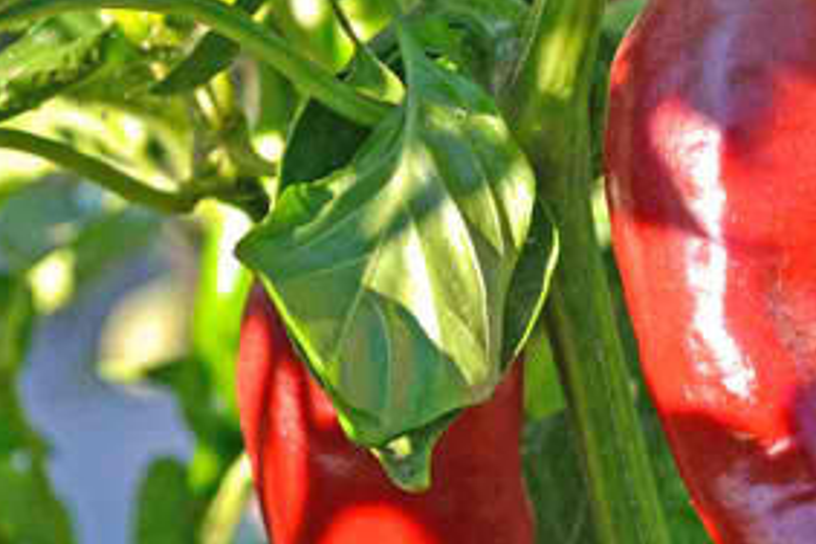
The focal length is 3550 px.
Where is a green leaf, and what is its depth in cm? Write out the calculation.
Position in the image: (406, 261)
Edges: (354, 438), (458, 73)
Span in the image = sqrt((458 - 354)**2 + (438 - 73)**2) = 380 px
Physical span ~ 4.7 cm
Distance from the camera = focal length * physical span / span in the image = 3550 * 4.7 / 380 = 43.9 cm
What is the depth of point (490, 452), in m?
0.489
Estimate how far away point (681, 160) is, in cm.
45.1
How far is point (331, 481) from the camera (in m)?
0.489
